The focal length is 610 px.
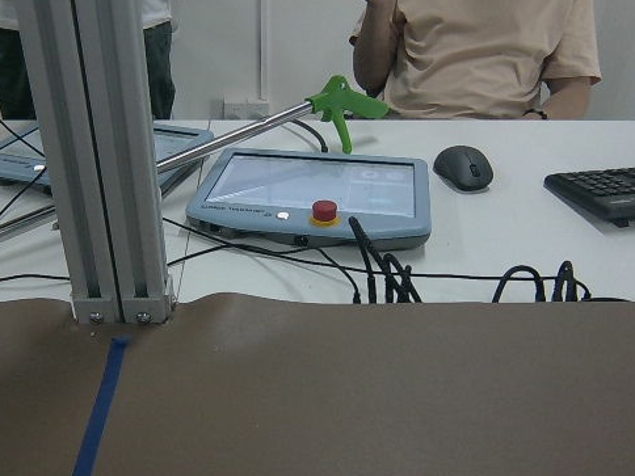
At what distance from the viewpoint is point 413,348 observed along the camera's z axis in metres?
0.429

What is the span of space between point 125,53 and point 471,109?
117.6cm

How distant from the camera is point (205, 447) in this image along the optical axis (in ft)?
1.126

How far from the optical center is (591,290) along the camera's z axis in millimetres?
691

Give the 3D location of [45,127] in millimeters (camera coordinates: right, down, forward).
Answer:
(-160, -65, 352)

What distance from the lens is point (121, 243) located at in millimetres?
394

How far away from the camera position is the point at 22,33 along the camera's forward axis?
0.326m

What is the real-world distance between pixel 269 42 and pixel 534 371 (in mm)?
2012

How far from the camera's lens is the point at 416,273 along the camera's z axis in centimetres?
70.2

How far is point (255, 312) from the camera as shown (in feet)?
1.466

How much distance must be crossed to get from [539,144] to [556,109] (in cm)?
46.3

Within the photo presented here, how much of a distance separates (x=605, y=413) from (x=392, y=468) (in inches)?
5.70

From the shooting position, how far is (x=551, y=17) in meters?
1.449

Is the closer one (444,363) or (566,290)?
(444,363)

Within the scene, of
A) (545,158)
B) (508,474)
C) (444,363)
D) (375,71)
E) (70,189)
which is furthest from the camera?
(375,71)

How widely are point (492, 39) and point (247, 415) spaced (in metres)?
1.280

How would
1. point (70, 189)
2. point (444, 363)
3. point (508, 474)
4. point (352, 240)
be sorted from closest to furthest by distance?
point (508, 474), point (70, 189), point (444, 363), point (352, 240)

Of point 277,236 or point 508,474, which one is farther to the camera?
point 277,236

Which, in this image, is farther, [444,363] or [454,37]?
[454,37]

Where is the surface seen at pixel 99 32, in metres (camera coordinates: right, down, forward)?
(-0.119, -0.113, 0.330)

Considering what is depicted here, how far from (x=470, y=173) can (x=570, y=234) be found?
165 mm

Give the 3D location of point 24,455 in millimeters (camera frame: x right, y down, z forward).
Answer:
(-166, 123, 330)

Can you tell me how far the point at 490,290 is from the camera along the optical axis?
0.679 metres
